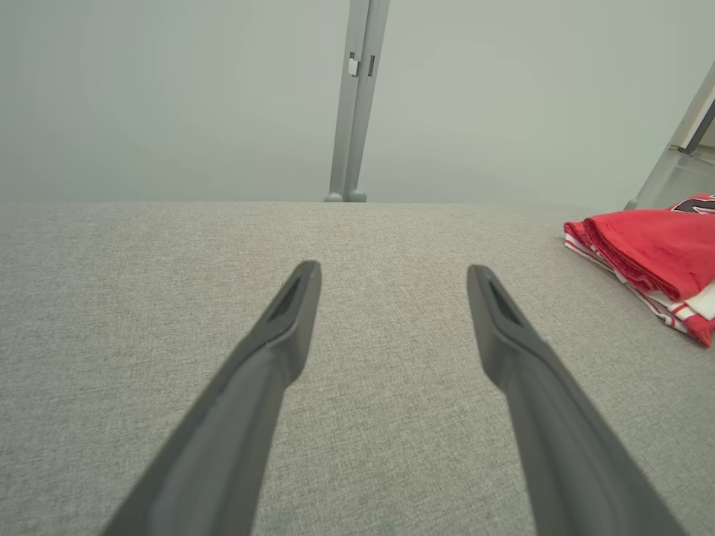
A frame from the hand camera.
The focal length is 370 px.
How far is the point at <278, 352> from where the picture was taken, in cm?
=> 7.6
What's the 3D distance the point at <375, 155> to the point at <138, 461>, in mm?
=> 651
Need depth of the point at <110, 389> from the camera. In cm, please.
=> 19.1
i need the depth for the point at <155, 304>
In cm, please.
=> 24.0
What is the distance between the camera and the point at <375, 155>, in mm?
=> 722
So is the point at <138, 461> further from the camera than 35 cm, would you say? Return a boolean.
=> false
